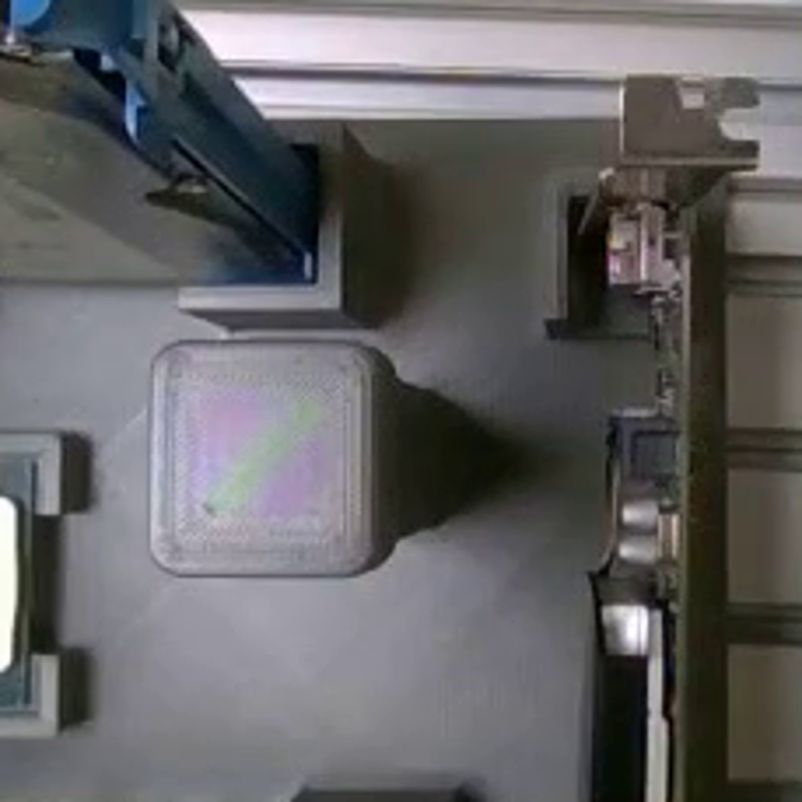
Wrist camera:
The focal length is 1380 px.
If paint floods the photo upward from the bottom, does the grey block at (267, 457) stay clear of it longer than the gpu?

Yes

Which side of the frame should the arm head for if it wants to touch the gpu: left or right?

Right

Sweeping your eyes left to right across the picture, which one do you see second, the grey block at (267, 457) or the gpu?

The gpu

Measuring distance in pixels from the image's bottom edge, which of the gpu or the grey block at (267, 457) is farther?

The grey block

